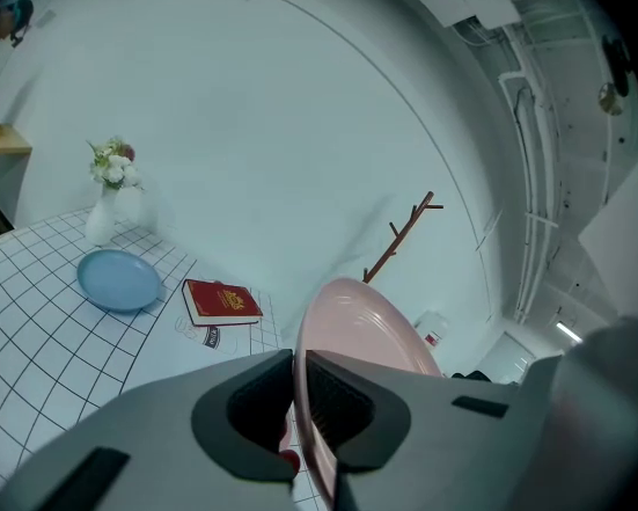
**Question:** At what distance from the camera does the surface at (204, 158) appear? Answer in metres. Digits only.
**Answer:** 0.585

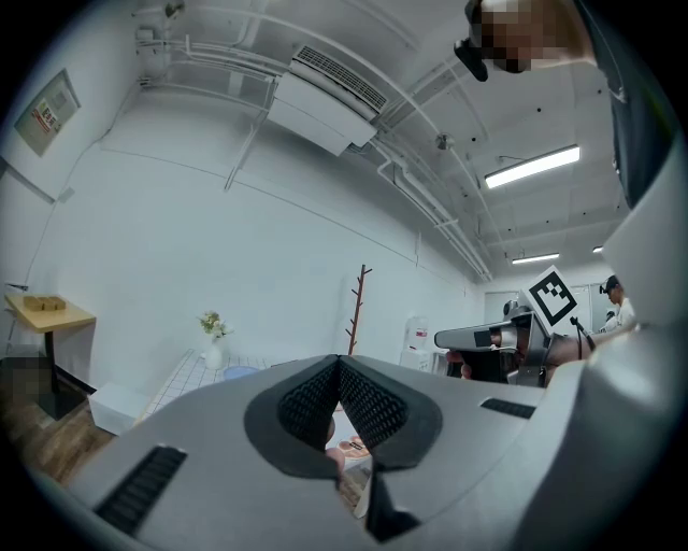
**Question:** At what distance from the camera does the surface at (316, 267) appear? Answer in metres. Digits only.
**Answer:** 1.477

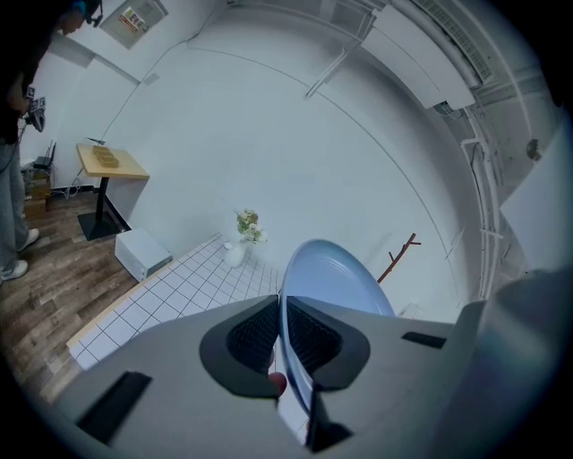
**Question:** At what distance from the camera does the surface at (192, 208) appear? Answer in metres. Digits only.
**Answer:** 0.950

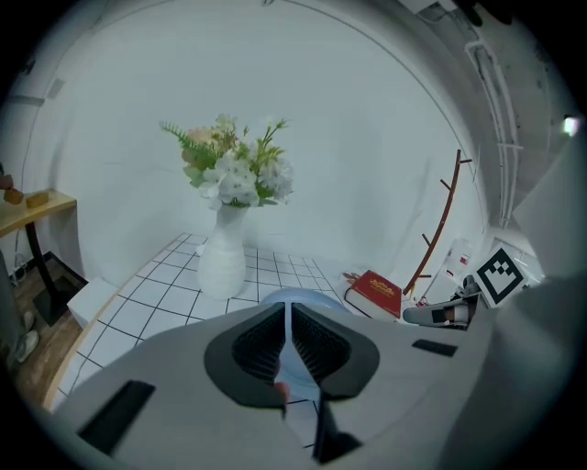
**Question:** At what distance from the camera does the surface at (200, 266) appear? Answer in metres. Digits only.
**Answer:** 0.234

